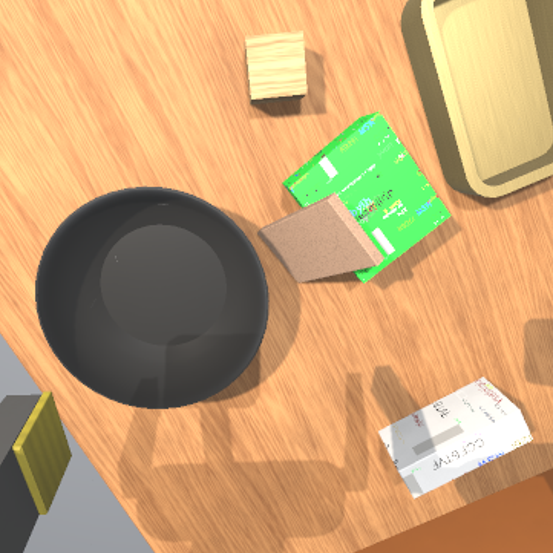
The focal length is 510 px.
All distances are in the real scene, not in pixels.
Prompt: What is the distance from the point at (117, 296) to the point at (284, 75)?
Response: 17.6 centimeters

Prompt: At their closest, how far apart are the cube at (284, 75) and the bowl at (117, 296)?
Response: 6.3 centimeters

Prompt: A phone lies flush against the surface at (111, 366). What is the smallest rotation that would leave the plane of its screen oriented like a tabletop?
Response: 58°

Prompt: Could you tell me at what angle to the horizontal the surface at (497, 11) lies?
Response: 0°

